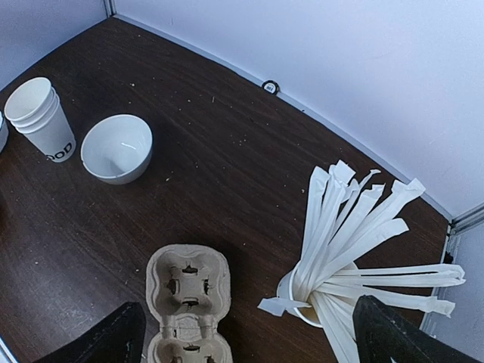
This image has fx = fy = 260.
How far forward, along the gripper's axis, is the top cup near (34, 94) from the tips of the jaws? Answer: Around 26.1 centimeters forward.
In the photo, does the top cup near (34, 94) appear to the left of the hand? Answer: Yep.
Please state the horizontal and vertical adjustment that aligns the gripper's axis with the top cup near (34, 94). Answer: The gripper should go 33.9 centimeters left and 9.2 centimeters up.
